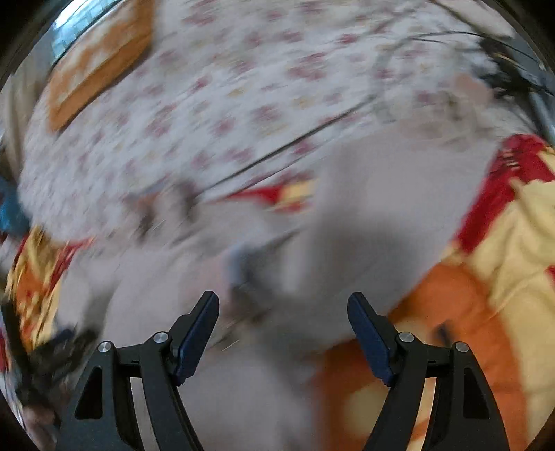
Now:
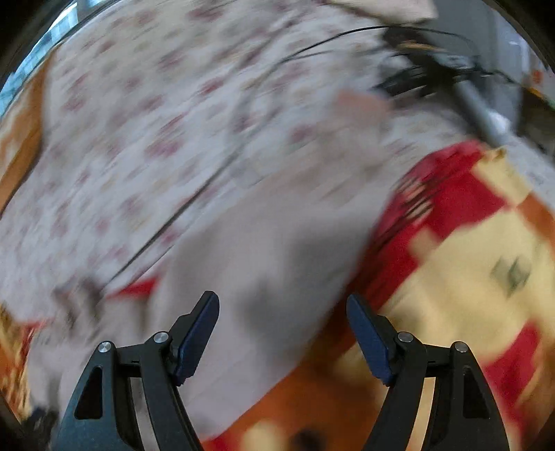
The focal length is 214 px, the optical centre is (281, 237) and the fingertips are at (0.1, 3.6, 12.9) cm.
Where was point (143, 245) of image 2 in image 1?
[270, 152]
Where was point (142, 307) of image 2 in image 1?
[262, 212]
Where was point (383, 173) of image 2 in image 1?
[490, 135]
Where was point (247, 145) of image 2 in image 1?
[386, 91]
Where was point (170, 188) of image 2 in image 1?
[312, 106]
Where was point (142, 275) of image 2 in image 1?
[258, 183]
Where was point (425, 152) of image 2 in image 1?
[510, 133]
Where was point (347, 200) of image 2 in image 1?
[463, 148]
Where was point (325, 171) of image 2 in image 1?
[445, 127]
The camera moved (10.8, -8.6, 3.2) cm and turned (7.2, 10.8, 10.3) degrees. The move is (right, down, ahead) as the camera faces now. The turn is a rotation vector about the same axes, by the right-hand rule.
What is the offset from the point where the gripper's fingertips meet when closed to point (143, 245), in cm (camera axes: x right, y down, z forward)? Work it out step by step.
Match in image 1: (270, 152)
Lens distortion: too large to triangulate
Estimated depth ≈ 25.5 cm
Right of the camera ≈ -19.3 cm
Down from the camera ≈ 1.1 cm
Offset = (right, down, depth) - fingertips = (-19.3, 1.1, 25.5) - (0.1, 3.6, 12.9) = (-19.4, -2.5, 12.6) cm
Is that point where the fingertips would close? no
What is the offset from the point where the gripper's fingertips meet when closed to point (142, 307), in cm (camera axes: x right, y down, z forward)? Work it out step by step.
Match in image 1: (262, 212)
Lens distortion: too large to triangulate
Estimated depth ≈ 21.0 cm
Right of the camera ≈ -16.8 cm
Down from the camera ≈ 8.5 cm
Offset = (right, down, depth) - fingertips = (-16.8, 8.5, 21.0) - (0.1, 3.6, 12.9) = (-16.9, 4.9, 8.1) cm
Is that point where the fingertips would close? no
